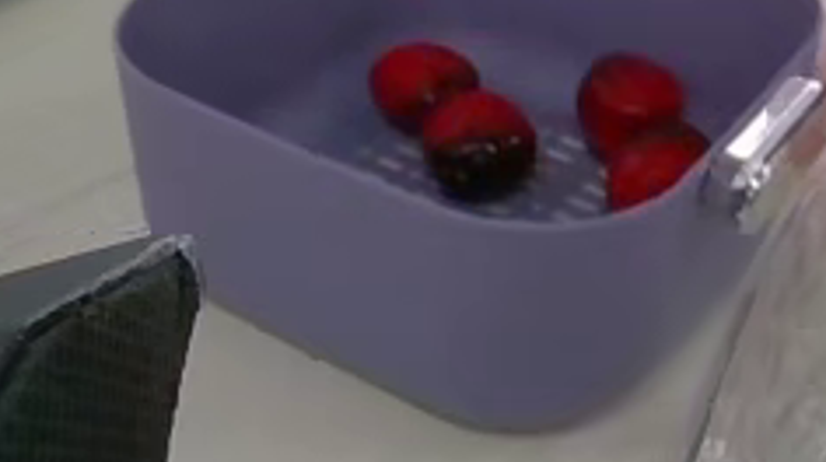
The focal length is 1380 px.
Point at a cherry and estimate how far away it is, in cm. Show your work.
Pixel: (477, 134)
Edge pixels: (455, 95), (505, 195)
Apparent size = √((505 − 455)² + (195 − 95)²) = 112 px
Actual size ≈ 3.0 cm
Distance = focal length × actual size / apparent size = 1380 × 3.0 / 112 = 37.0 cm
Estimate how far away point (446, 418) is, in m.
0.297
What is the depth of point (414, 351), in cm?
29.1
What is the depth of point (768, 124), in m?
0.288
